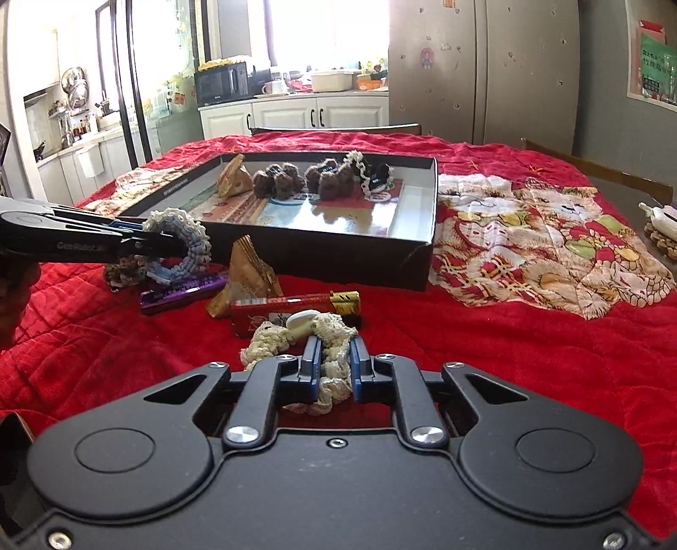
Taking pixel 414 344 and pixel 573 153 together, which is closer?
pixel 414 344

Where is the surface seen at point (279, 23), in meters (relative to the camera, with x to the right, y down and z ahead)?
(-0.433, -1.854, 1.855)

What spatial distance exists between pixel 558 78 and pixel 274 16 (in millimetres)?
2017

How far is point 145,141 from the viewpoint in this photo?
1633mm

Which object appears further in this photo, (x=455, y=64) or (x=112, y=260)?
(x=455, y=64)

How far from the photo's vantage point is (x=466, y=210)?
331 millimetres

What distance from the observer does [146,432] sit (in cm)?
4.9

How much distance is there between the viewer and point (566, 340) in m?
0.17

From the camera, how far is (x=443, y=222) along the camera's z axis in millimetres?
308

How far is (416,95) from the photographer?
1.24 m

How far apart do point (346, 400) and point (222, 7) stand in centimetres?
279.6

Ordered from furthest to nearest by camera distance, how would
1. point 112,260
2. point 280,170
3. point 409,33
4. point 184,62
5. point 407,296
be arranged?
point 184,62 → point 409,33 → point 280,170 → point 407,296 → point 112,260

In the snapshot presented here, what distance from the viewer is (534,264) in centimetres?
23.6

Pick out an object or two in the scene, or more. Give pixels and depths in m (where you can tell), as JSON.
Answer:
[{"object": "cream scrunchie", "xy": [326, 351]}, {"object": "red quilt", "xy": [486, 339], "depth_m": 0.177}, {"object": "red sachet", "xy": [279, 311]}, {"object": "purple bar", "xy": [182, 292], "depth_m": 0.220}]

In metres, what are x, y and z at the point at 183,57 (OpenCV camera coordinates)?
(-1.146, -1.571, 1.782)

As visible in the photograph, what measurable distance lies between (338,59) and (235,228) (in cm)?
220.8

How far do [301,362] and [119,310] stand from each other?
0.20m

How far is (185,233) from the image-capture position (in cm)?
22.1
